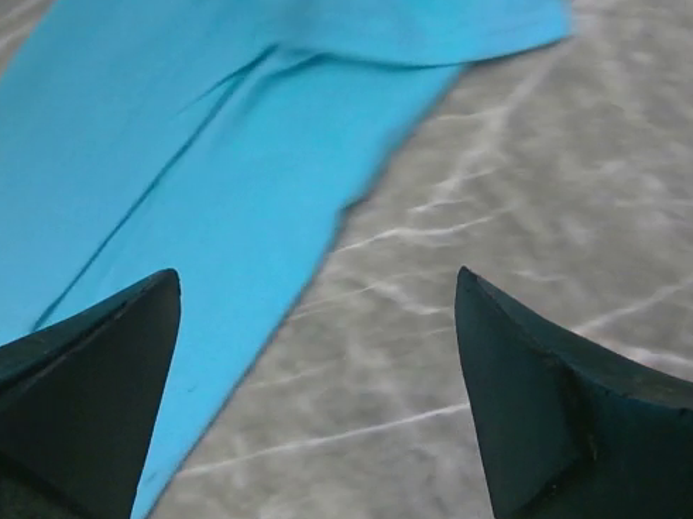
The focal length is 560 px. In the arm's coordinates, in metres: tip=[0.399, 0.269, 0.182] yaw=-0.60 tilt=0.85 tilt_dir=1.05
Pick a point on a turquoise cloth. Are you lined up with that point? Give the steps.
Turquoise cloth: at (256, 35)
Going straight down, the gripper lands at: (356, 240)
Offset right in the picture ~ -0.055 m
Offset up in the picture ~ 0.114 m
Picture right, in the arm's axes = (cos(yaw), sin(yaw)) = (cos(-0.60), sin(-0.60)) = (0.825, -0.565)
Picture up, in the arm's axes = (-sin(yaw), cos(yaw)) = (0.565, 0.825)
Move = offset right * picture right + offset up * picture up = -0.055 * (0.825, -0.565) + 0.114 * (0.565, 0.825) = (0.019, 0.125) m
Goal = tip + move = (0.399, 0.269) + (0.019, 0.125) = (0.418, 0.394) m
Distance to move = sqrt(0.019**2 + 0.125**2) = 0.126 m
Lined up (within 0.02 m)? 0.126 >= 0.02, so no
